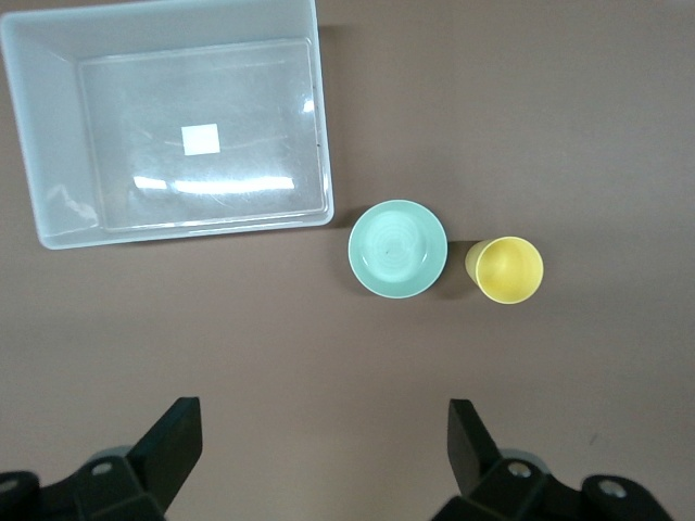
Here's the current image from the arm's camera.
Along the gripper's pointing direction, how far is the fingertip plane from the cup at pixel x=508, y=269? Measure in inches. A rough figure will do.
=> about 14 in
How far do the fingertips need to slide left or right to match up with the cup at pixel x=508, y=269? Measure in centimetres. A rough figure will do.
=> 21 cm right
